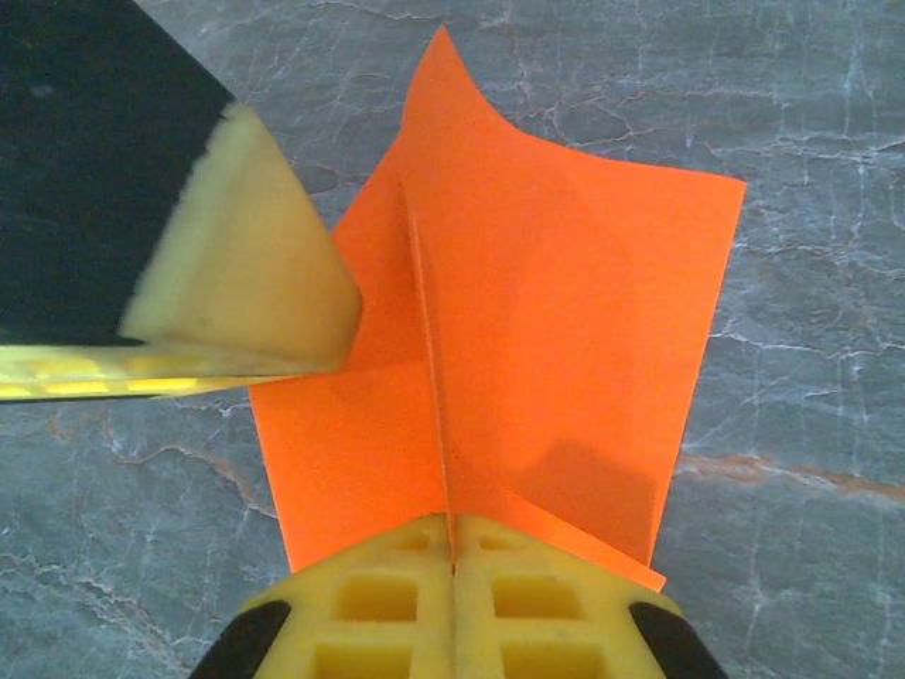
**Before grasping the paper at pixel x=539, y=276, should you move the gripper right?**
Yes

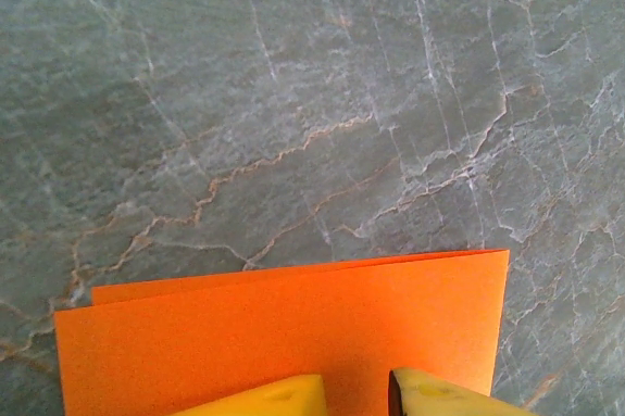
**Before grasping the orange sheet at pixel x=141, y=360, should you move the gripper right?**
No

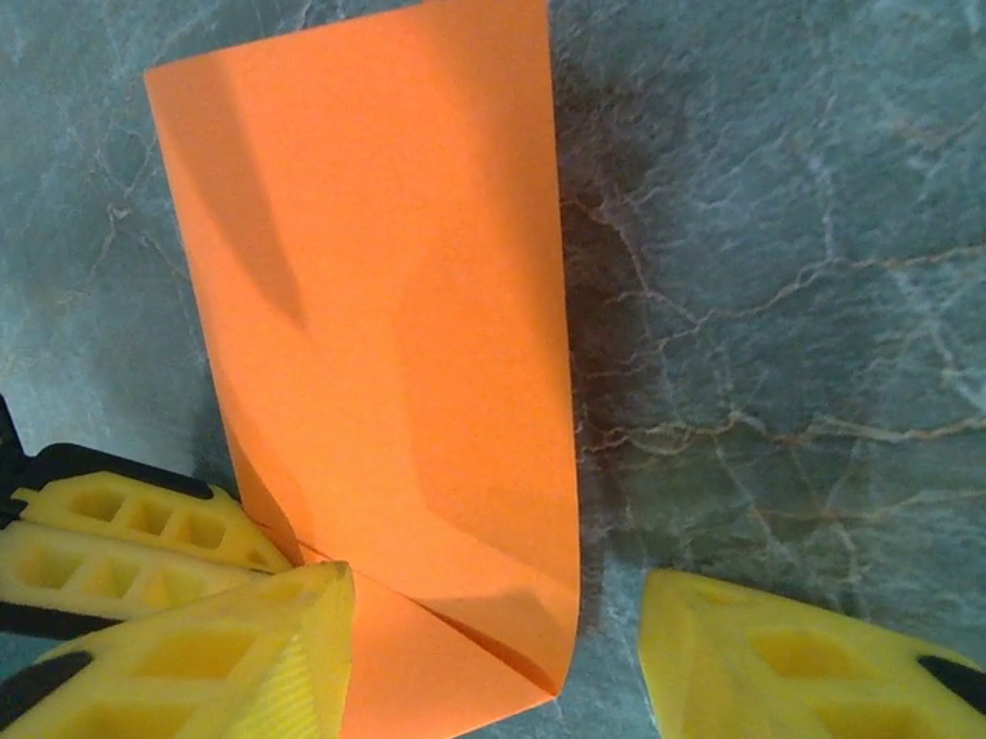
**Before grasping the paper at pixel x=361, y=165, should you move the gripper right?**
No

